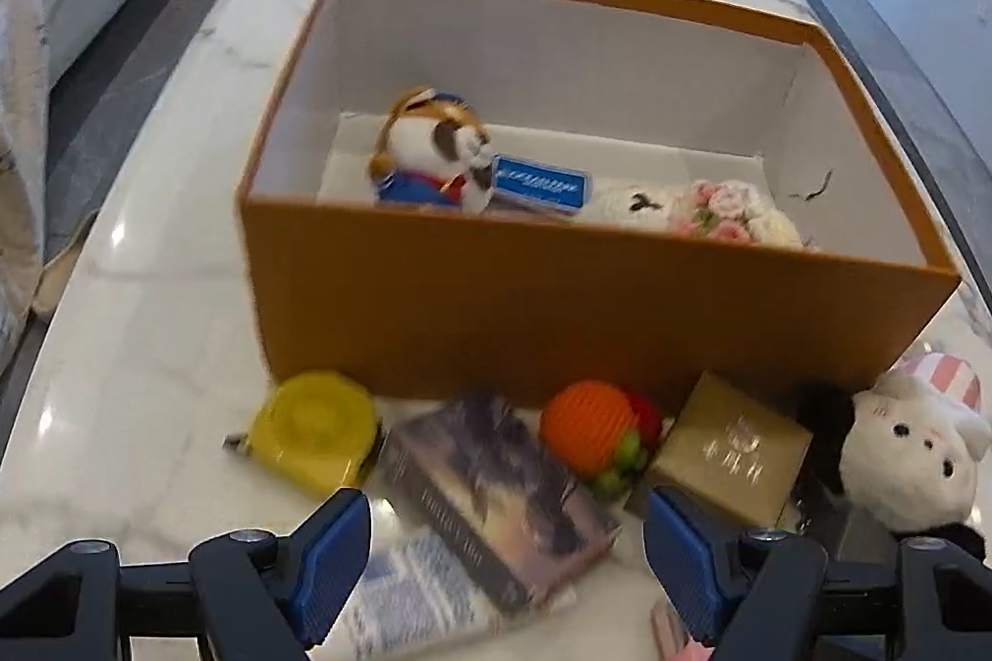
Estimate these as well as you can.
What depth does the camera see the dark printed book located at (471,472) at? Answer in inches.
11.1
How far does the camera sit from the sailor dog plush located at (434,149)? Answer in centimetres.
35.9
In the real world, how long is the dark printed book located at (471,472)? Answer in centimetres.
8.8
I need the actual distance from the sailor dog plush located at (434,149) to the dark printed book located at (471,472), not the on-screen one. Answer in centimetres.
16.7
